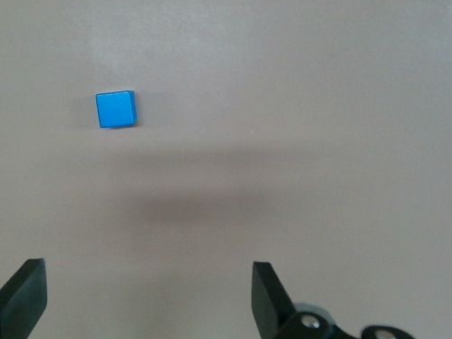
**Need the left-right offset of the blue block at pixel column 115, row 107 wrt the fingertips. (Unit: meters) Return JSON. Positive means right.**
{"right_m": -0.073}

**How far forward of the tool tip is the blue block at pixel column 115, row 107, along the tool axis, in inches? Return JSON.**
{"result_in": 14.1}

